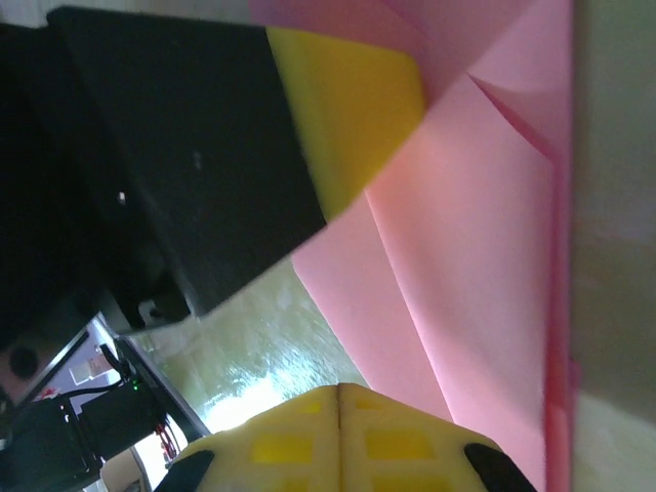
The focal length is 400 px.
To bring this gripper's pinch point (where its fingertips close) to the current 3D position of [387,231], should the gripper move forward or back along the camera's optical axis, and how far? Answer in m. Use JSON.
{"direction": "forward", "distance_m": 0.023}

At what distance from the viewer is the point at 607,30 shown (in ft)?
0.217

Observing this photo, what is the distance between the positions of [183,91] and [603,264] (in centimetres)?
8.3

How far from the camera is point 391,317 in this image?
12.6 centimetres

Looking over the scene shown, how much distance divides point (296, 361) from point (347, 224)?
0.267 ft

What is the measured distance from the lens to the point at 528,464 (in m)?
0.104

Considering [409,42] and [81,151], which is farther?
[409,42]

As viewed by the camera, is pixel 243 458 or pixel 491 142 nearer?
pixel 243 458

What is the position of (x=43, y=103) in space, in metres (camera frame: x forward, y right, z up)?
(0.067, -0.049, 0.024)

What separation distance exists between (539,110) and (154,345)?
1.257ft

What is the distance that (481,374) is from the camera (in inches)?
4.21

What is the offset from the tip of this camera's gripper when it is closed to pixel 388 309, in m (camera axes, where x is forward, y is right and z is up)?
(0.033, 0.017, 0.017)

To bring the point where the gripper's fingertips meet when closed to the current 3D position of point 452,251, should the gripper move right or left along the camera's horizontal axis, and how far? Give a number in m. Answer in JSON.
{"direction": "right", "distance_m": 0.029}

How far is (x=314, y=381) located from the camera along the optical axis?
0.573 feet

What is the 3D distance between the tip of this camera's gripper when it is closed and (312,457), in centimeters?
3.1

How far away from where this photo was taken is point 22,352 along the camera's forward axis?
73 millimetres

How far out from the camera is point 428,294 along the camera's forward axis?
0.367ft

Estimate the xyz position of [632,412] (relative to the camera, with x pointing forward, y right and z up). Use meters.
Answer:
(0.082, 0.062, -0.034)

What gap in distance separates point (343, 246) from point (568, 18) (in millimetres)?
83

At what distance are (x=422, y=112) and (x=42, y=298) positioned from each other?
0.088 metres

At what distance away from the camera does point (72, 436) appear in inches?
14.25

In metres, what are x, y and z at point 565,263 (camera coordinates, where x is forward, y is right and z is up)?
(0.082, 0.049, -0.004)

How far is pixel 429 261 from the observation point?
0.108 metres

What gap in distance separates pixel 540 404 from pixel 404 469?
0.056 m
